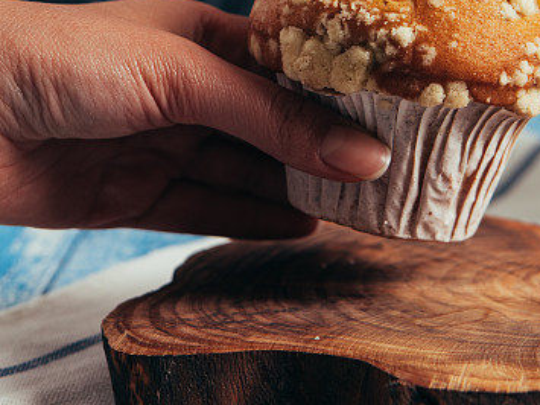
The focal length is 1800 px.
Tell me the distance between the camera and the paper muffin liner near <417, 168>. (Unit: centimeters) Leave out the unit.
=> 45.4
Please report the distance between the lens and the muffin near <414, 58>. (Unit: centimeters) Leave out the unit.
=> 42.8
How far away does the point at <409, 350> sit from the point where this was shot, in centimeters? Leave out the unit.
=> 43.1
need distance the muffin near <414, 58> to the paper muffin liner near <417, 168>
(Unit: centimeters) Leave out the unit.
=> 3.8
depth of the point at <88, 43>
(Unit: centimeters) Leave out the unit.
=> 45.1
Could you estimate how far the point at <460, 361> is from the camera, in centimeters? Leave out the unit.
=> 42.6
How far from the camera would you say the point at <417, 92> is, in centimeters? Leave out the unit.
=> 43.0
